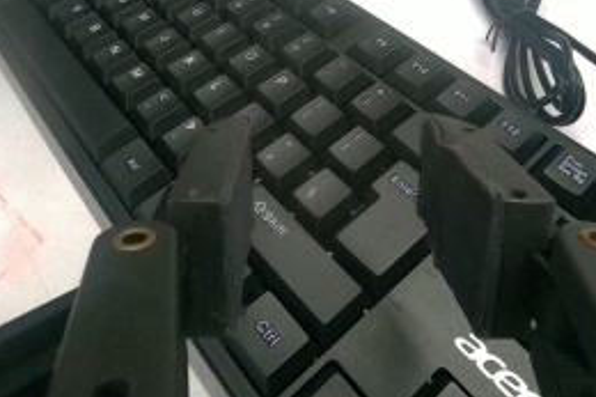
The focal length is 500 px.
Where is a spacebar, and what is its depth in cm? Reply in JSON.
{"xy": [99, 125], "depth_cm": 17.7}
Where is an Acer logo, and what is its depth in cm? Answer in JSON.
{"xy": [491, 363], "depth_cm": 12.1}
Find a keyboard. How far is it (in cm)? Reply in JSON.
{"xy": [163, 30], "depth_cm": 20.7}
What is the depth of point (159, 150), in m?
0.172
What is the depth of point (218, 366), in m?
0.127
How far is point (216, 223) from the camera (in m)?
0.073
